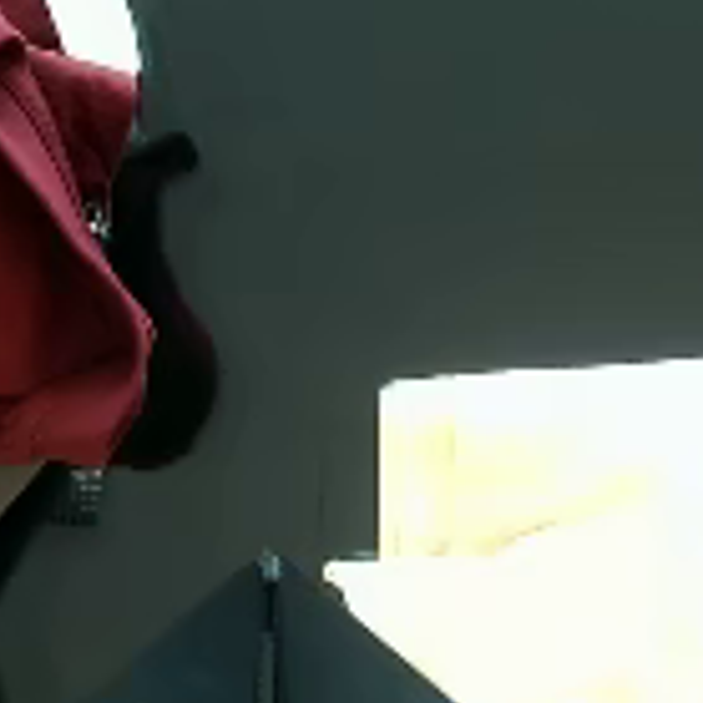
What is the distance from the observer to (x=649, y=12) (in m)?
0.43

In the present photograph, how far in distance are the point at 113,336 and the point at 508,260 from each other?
0.461 ft

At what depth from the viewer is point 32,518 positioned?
455 millimetres

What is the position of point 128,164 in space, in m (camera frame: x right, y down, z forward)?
(-0.085, -0.071, 0.460)

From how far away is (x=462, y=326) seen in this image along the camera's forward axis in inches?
17.07

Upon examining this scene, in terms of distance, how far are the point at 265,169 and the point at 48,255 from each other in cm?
10.3

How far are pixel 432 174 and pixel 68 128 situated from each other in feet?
0.43

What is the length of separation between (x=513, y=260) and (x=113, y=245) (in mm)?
149

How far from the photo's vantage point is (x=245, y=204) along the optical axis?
1.484ft

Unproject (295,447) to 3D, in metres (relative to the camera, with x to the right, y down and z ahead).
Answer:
(-0.020, 0.035, 0.439)

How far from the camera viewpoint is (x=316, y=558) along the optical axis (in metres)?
0.43

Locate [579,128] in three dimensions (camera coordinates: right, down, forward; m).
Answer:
(0.079, -0.077, 0.434)

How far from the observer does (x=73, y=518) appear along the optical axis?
1.480 ft

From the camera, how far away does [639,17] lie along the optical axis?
1.421ft

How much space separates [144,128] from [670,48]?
191mm

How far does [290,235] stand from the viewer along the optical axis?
0.45 metres

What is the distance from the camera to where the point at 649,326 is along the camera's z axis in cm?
42.2

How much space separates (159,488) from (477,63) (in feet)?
0.63
